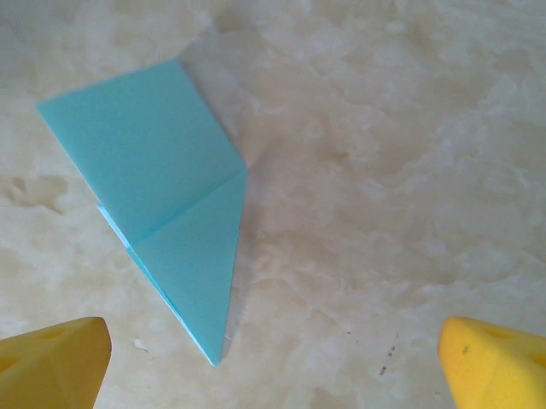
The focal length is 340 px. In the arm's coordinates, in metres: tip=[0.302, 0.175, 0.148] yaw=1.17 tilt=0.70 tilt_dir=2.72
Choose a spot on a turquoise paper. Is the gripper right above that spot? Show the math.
Turquoise paper: pixel (162, 196)
Spot straight below the gripper: (268, 309)
Error right in the picture ≈ -0.071 m
Error up in the picture ≈ 0.072 m
Picture right, in the arm's axes = (cos(yaw), sin(yaw)) = (cos(1.17), sin(1.17)) = (0.390, 0.921)
Picture up, in the arm's axes = (-sin(yaw), cos(yaw)) = (-0.921, 0.390)
Move = error right × picture right + error up × picture up = -0.071 × (0.390, 0.921) + 0.072 × (-0.921, 0.390) = (-0.094, -0.037) m
New position = tip + move = (0.302, 0.175) + (-0.094, -0.037) = (0.208, 0.138) m
Distance to move = √((-0.094)² + (-0.037)²) = 0.101 m
Lined up (within 0.02 m)? 0.101 ≥ 0.02, so no
